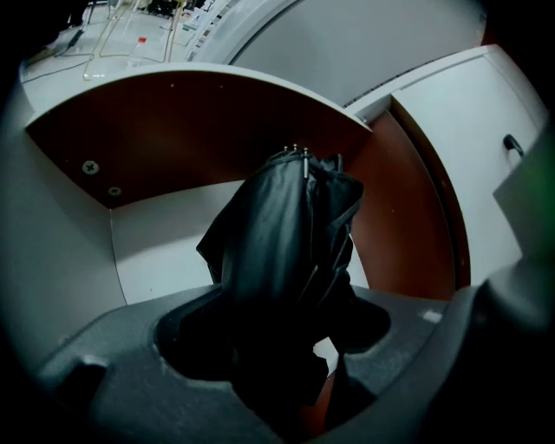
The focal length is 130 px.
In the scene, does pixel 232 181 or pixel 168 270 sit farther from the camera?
pixel 232 181

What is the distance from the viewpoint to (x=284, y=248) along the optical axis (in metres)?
0.067

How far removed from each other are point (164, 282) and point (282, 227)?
10.4 cm

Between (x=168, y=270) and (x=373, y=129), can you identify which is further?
(x=373, y=129)

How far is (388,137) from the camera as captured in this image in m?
0.112

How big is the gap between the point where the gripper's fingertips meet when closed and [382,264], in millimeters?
146

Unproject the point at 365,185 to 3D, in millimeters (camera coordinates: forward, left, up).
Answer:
(152, -116, 45)

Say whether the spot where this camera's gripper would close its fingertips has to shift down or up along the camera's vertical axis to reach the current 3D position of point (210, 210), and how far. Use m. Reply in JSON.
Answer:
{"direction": "up", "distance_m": 0.061}

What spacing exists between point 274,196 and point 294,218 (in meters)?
0.016

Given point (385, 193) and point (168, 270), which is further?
point (385, 193)

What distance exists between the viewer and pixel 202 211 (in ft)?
0.341

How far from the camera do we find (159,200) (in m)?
0.092

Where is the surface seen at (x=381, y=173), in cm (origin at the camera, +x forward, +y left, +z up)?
(13.3, -12.8, 5.7)

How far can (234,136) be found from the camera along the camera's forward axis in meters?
0.076

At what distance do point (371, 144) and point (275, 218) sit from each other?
16.3 centimetres

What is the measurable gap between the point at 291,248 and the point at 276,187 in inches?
1.32

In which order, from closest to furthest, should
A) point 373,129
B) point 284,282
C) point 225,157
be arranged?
point 284,282 → point 225,157 → point 373,129

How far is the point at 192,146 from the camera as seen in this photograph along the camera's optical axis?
0.068 metres

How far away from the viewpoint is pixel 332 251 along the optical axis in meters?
0.069

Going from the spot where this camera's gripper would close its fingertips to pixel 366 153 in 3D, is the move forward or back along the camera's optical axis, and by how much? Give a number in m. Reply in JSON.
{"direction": "forward", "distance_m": 0.029}

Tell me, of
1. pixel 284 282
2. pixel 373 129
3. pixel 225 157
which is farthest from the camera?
pixel 373 129

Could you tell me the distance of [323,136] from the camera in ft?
0.352

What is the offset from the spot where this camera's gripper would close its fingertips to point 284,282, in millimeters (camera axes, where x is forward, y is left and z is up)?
(-44, 5, 20)

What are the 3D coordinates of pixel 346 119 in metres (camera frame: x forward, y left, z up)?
(0.092, -0.061, 0.089)

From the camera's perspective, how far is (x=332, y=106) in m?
0.077

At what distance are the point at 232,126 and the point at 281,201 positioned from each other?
5.6 centimetres

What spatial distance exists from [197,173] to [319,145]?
4.54 inches
